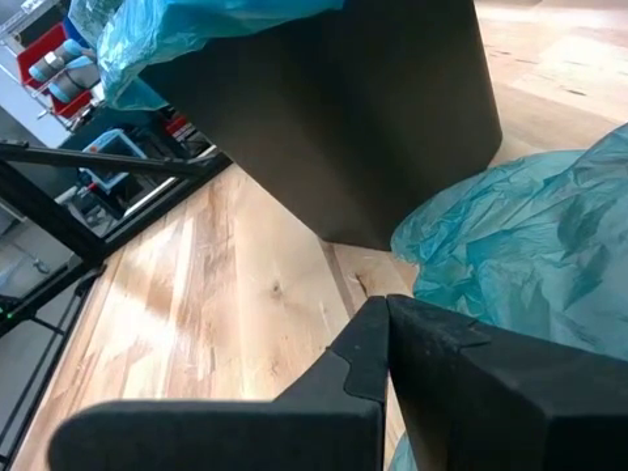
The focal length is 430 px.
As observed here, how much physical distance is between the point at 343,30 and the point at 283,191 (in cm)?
14.8

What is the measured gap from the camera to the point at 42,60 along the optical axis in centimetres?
220.8

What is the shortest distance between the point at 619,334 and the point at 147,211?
2.318ft

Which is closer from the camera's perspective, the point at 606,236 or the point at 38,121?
the point at 606,236

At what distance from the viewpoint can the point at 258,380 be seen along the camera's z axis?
11.74 inches

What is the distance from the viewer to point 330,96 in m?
0.205

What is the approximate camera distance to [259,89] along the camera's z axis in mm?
214

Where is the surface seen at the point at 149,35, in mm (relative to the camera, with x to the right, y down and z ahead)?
(-68, -83, 179)

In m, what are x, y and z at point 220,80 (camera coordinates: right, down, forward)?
(-0.049, -0.081, 0.225)

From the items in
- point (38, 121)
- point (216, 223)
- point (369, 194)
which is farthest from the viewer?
point (38, 121)

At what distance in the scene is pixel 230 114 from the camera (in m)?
0.253

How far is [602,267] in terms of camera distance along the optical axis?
5.72 inches

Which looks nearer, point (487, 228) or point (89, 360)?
point (487, 228)

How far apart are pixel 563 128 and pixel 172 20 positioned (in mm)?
262

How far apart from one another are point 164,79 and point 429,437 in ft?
0.815

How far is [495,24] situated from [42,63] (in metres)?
2.414

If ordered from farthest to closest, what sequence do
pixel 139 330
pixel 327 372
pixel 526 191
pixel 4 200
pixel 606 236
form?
1. pixel 4 200
2. pixel 139 330
3. pixel 526 191
4. pixel 606 236
5. pixel 327 372

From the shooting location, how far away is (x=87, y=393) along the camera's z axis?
1.428ft

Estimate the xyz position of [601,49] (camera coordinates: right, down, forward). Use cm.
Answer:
(23.5, -15.3, 32.7)

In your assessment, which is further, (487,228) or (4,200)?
(4,200)

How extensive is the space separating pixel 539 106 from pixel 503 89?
5.7 centimetres

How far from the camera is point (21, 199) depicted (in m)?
0.665

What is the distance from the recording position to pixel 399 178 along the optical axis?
0.817 feet
